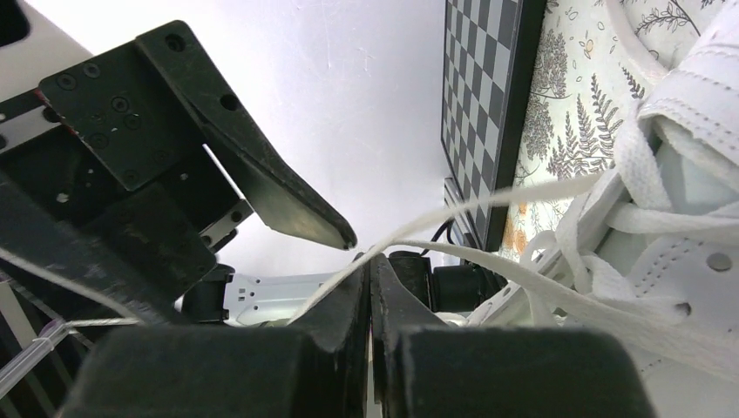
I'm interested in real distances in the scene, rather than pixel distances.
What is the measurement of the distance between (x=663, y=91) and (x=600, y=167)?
0.527 ft

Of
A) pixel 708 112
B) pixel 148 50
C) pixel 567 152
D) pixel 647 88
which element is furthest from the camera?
pixel 567 152

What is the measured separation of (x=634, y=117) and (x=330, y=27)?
0.633m

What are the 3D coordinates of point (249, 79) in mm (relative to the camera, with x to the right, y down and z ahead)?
(-221, -240, 673)

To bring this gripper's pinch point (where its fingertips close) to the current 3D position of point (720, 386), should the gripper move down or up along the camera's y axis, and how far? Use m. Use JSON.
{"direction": "down", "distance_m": 0.020}

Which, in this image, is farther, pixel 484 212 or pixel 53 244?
pixel 484 212

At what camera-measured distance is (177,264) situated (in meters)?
0.174

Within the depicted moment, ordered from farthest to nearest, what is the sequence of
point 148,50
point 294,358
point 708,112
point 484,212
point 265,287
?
point 265,287 > point 484,212 > point 148,50 > point 708,112 > point 294,358

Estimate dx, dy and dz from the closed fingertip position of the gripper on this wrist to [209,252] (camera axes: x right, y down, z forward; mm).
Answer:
(-79, 1, 35)

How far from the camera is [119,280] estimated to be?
0.387 ft

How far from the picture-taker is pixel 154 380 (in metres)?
0.031

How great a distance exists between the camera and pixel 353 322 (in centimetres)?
8.0

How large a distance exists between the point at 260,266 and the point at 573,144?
723mm

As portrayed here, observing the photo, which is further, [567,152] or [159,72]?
[567,152]

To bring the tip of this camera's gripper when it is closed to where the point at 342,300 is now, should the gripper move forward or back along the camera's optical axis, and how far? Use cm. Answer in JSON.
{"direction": "back", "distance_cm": 5.5}

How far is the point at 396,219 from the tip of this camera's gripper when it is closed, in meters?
0.662

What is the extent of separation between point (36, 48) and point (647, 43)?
271 mm

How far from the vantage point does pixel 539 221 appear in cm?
32.6

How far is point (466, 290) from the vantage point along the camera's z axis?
0.480 metres

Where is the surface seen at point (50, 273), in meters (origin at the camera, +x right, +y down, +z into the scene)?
(-0.100, 0.019, 0.115)

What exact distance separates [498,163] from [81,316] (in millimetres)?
332

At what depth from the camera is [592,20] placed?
230 millimetres

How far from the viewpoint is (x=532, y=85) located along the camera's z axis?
0.322 m

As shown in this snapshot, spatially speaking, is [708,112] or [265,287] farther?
[265,287]

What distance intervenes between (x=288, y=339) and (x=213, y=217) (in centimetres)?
17.5

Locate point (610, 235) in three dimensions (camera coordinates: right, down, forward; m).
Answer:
(0.063, 0.006, 0.099)

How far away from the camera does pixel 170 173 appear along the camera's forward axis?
0.180 metres
